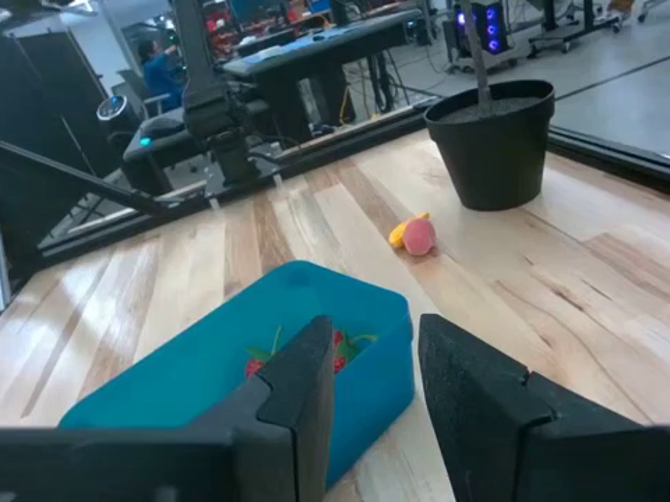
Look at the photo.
If the gripper heads right from where it is now, is it moving away from the small ball?
No
What's the sideways direction that gets the gripper clear of the black plant pot seen at (492, 147)?
Left
In the direction the gripper is pointing, would moving 200 mm take the fingertips beyond the black plant pot seen at (492, 147)?
No
Against the small ball, is the black plant pot seen at (492, 147) down or up in the picture?
Up
